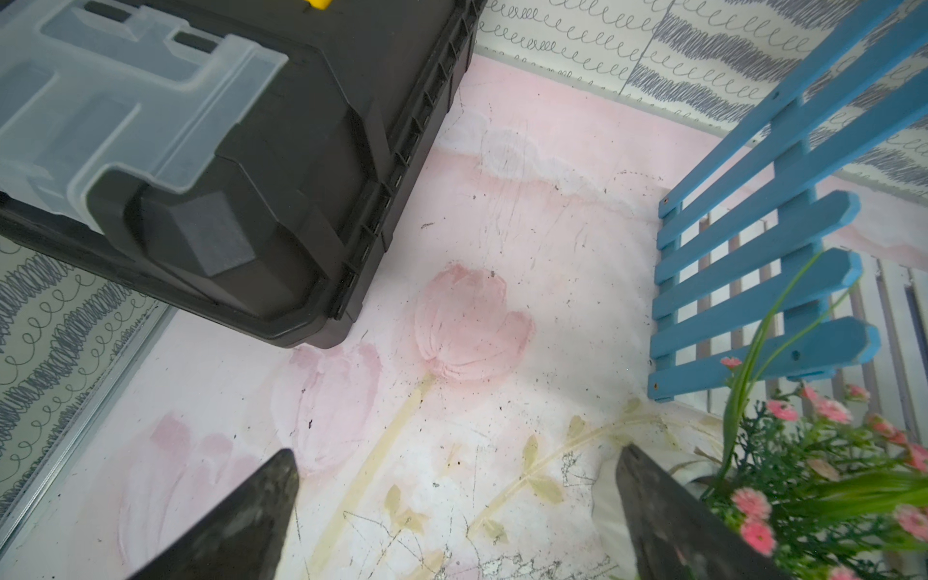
1. In a straight line, how far is the pink plant at 752,504 from the fingertips? (Unit: centimeters) Leave out the unit.
11.4
2. In a straight line, how far is the white pot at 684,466 from the fingertips? (Unit: centimeters) Leave out the unit.
19.0
